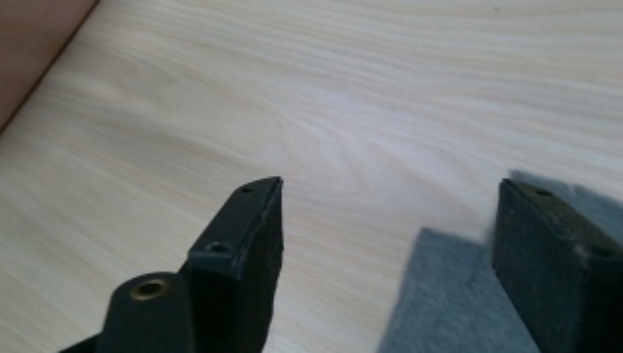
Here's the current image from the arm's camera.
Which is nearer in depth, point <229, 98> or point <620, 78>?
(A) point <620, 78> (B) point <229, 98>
A
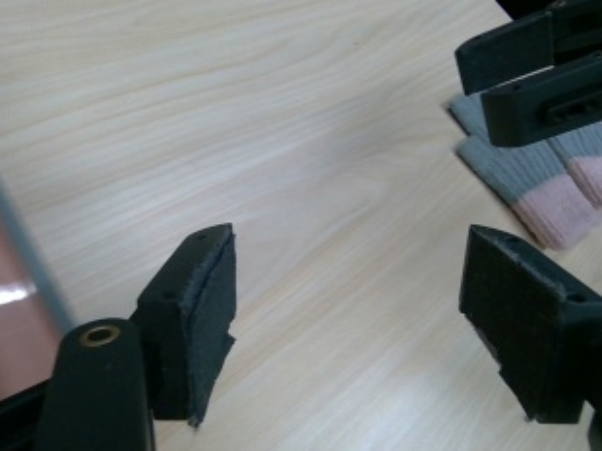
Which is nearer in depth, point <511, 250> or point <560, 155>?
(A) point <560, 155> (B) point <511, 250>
B
